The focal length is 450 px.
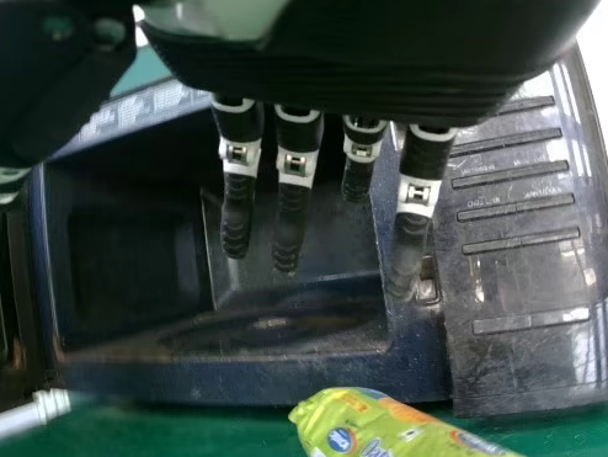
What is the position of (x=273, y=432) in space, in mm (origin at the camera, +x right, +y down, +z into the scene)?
(-19, 124, 257)

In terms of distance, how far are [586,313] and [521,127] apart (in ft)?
0.330

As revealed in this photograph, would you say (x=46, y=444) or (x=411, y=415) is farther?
(x=46, y=444)

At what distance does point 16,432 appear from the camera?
10.54 inches

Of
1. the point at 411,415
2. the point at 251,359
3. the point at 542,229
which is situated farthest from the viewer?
the point at 251,359

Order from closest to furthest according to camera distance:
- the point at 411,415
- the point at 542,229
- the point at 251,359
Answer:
the point at 411,415
the point at 542,229
the point at 251,359

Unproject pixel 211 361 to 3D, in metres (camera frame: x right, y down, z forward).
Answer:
(-0.066, 0.094, 0.309)

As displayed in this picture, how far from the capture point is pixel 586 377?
19.1cm

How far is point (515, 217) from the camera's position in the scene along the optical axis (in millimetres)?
211

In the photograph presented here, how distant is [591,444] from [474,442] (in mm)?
106

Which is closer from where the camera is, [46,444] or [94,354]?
[46,444]

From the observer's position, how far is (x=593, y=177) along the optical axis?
19.6cm

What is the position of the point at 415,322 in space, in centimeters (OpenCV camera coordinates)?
(6.4, 5.5, 25.5)

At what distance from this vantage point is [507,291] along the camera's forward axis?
21.0cm

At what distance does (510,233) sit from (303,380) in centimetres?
15.8

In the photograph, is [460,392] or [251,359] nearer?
[460,392]

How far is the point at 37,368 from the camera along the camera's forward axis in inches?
13.55

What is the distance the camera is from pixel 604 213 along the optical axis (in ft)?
0.632

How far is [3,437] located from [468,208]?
342 mm

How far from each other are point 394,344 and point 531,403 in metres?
0.087

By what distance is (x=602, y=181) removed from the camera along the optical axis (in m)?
0.195

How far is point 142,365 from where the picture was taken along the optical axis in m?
0.328

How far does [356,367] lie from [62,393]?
0.265 metres
